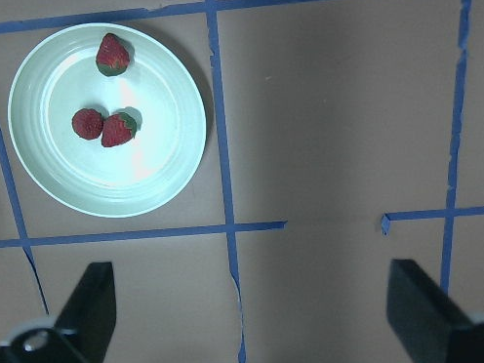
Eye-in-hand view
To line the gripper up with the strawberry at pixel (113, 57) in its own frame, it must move 78 millimetres up.
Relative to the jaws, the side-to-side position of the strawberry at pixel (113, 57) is 113 millimetres left.
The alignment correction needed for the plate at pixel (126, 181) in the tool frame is 115 millimetres left and 50 millimetres down.
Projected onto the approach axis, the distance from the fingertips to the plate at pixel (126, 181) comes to 320 millimetres.
